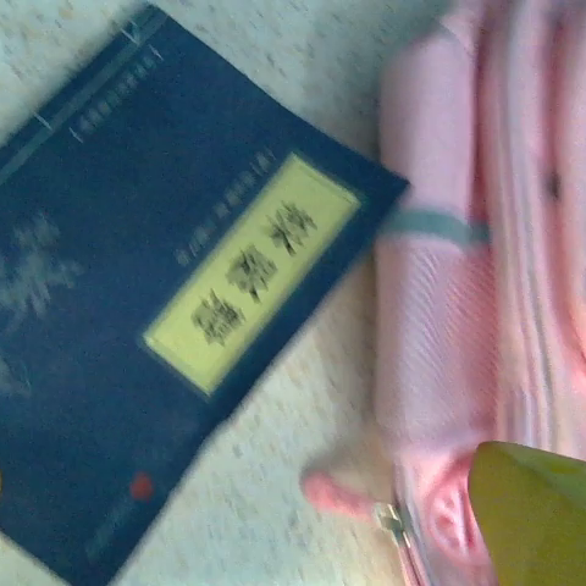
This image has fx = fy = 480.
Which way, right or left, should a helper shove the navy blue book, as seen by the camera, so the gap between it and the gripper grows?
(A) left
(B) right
(A)

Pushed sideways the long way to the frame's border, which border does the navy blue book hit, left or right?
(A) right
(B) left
(A)

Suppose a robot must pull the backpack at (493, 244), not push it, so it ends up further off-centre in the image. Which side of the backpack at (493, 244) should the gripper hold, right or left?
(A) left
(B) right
(B)

